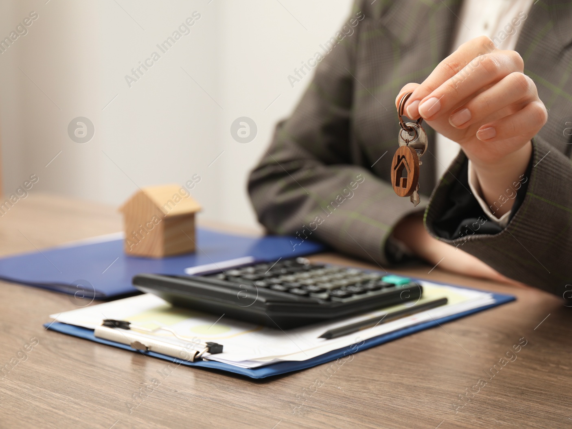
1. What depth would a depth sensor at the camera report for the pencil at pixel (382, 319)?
598 mm
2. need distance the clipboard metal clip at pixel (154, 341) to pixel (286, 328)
82 mm
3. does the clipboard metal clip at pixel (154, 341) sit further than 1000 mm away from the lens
no
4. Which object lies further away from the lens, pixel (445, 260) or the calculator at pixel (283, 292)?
pixel (445, 260)
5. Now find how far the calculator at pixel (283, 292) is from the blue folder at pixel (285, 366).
83 mm
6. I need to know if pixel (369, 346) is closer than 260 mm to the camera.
no
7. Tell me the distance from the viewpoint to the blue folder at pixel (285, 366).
518 mm
